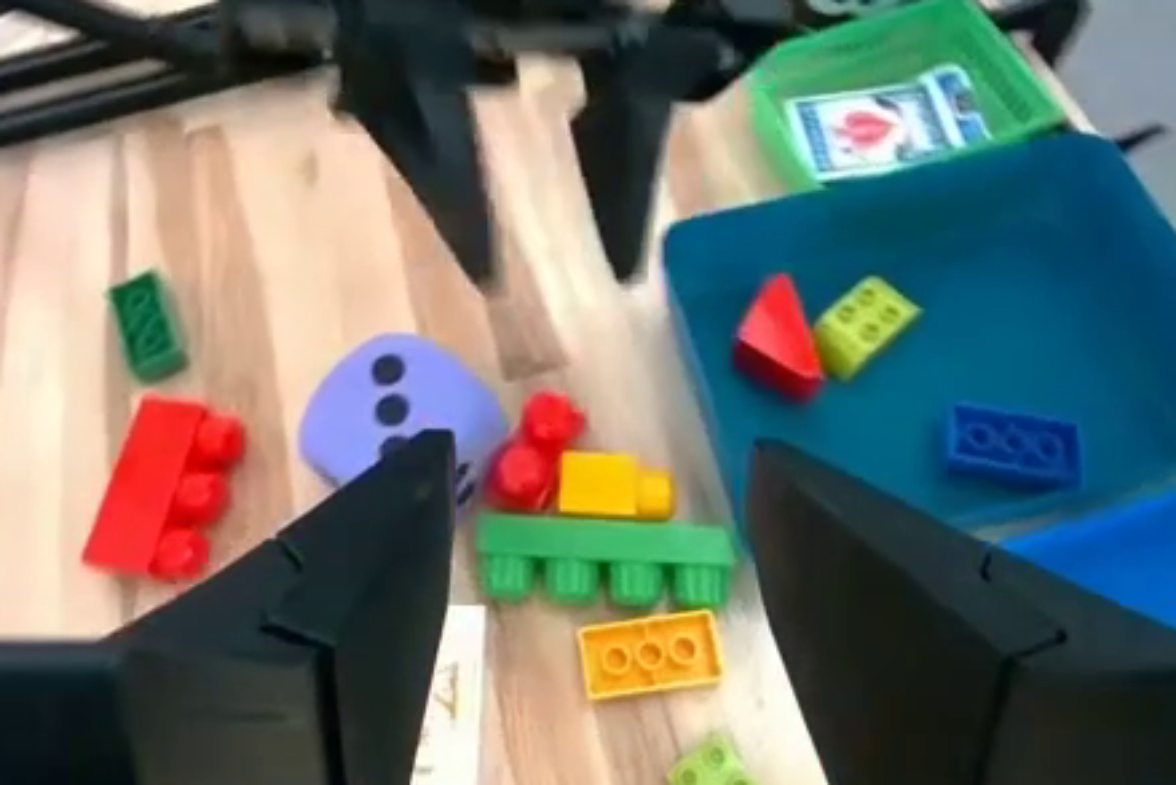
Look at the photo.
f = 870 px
Measured in 3D, the distance from the blue brick at pixel x=995, y=443 to the yellow brick at pixel x=866, y=317 is 90 mm.
The real width of the blue brick at pixel x=995, y=443 is roughly 39 mm.
Lengthwise, the blue brick at pixel x=995, y=443 comes in at around 67 mm.
